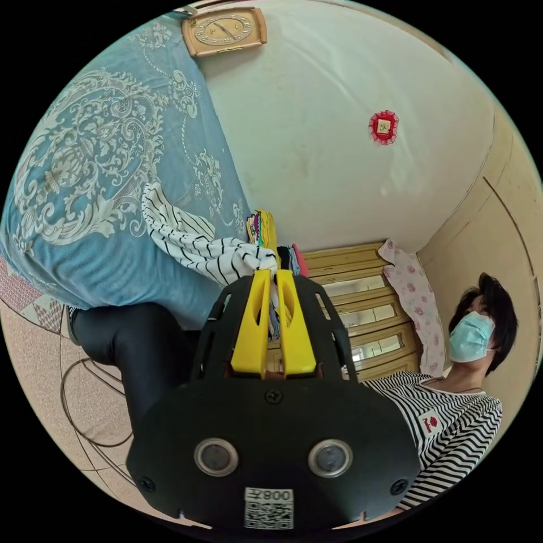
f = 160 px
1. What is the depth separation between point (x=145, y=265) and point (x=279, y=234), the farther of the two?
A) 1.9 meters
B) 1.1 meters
A) 1.9 meters
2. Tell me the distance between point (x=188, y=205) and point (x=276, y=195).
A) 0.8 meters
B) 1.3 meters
B) 1.3 meters
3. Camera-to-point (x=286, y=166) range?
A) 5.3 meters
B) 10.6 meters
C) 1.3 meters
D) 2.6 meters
C) 1.3 meters
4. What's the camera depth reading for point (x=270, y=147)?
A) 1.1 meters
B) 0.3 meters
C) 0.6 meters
A) 1.1 meters
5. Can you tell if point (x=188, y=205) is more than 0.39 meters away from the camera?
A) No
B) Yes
B) Yes
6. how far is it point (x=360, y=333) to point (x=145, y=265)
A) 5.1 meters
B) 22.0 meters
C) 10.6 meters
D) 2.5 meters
D) 2.5 meters
